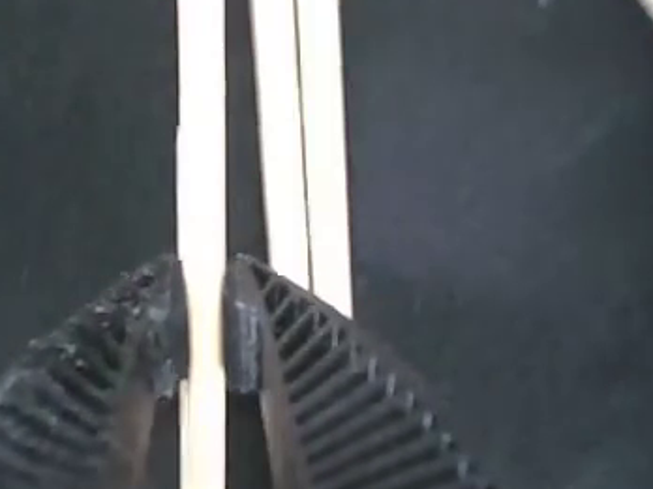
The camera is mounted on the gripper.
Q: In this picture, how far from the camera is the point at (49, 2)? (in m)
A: 0.119
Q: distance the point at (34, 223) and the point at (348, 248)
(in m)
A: 0.049
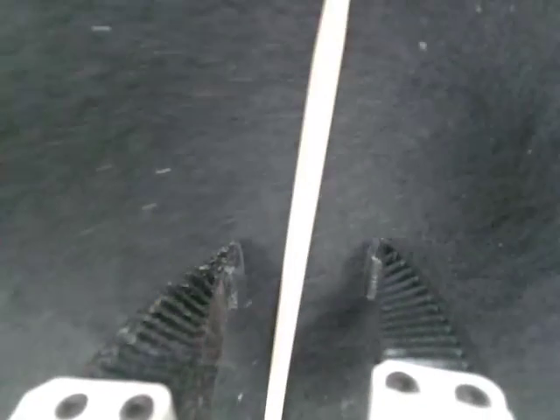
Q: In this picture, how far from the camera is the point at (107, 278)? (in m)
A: 0.126
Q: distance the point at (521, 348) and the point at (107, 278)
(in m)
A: 0.148
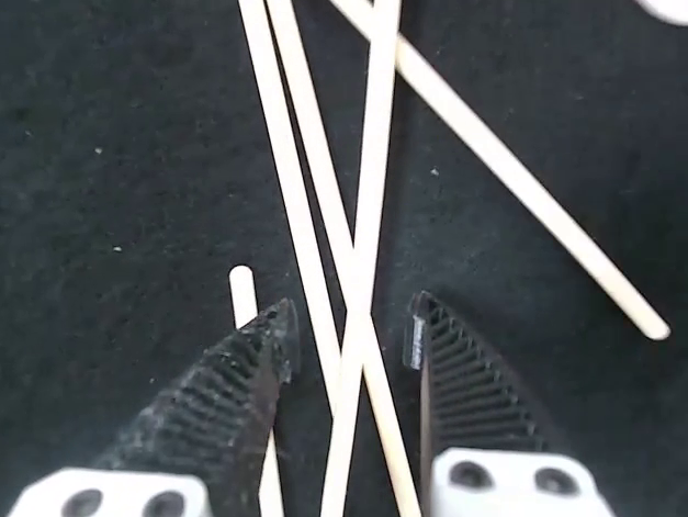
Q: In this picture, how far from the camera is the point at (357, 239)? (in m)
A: 0.131
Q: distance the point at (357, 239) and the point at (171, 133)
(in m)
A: 0.054
